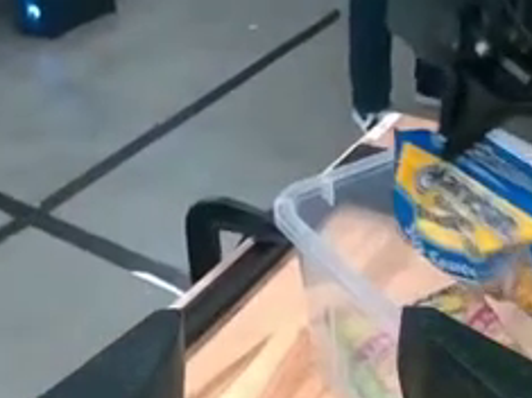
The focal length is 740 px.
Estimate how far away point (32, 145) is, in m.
2.770
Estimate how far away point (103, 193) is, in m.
2.453
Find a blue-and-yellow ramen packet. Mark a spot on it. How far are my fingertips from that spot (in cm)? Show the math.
Where the fingertips would meet: at (303, 343), depth: about 11.0 cm
Blue-and-yellow ramen packet: at (481, 209), depth: about 43.9 cm
Forward = object depth - fingertip depth = 43.9 - 11.0 = 32.9 cm
Right of the fingertips: about 13.7 cm
Down from the fingertips: about -2.3 cm
Total distance = sqrt(forward^2 + right^2 + down^2) = sqrt(32.9^2 + 13.7^2 + (-2.3)^2) = 35.7 cm
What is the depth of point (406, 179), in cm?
47.6
